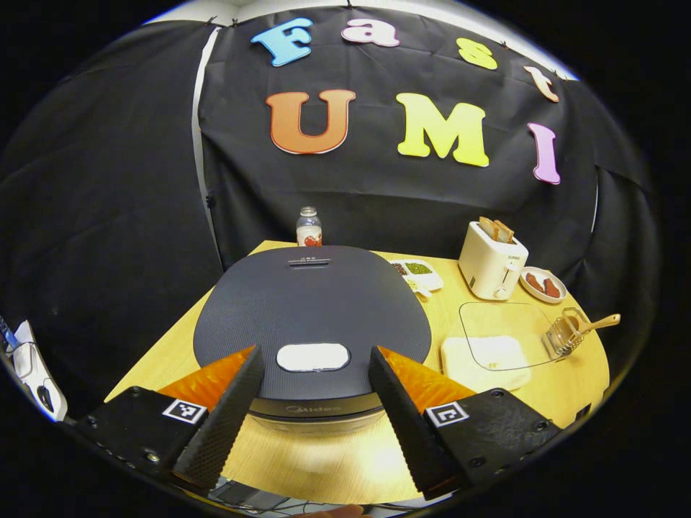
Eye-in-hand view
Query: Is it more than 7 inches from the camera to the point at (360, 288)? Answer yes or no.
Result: Yes
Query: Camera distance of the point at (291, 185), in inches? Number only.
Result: 28.9
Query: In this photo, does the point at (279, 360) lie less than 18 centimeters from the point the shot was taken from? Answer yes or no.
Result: Yes
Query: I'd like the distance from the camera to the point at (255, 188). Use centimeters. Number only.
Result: 74.1
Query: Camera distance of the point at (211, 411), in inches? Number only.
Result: 2.4
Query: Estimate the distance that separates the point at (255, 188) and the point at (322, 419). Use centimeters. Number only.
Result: 80.2
